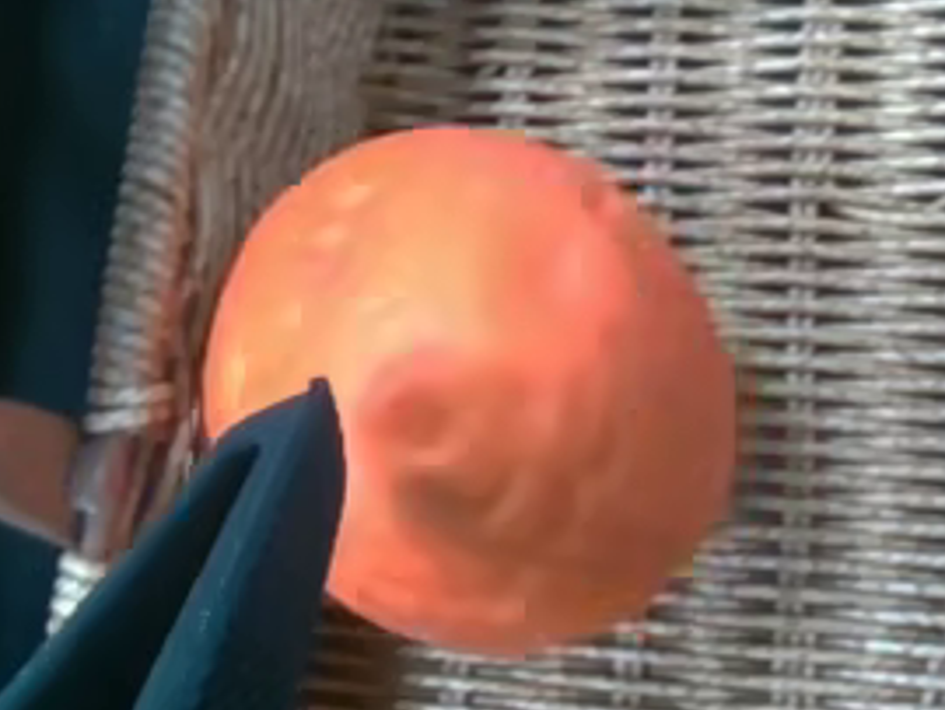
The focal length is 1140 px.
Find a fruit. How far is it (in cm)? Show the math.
Pixel: (463, 281)
Edge pixels: (317, 172), (642, 606)
Apparent size = √((642 − 317)² + (606 − 172)²) = 542 px
Real size ≈ 7.3 cm
Depth = focal length × real size / apparent size = 1140 × 7.3 / 542 = 15.4 cm
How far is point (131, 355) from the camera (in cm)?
15.4
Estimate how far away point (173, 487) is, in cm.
16.1
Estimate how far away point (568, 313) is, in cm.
14.0
